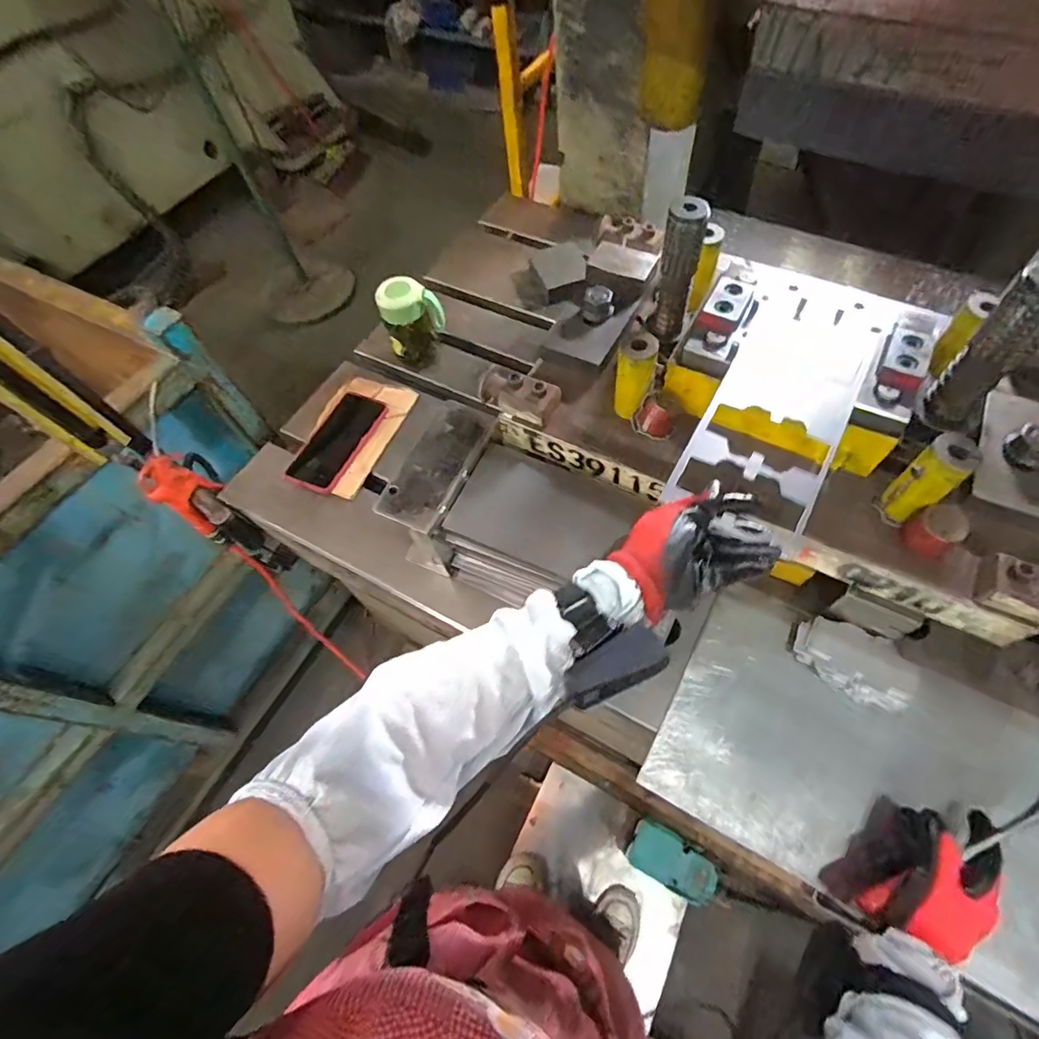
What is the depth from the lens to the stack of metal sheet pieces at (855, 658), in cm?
57.1
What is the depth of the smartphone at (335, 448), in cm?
75.2
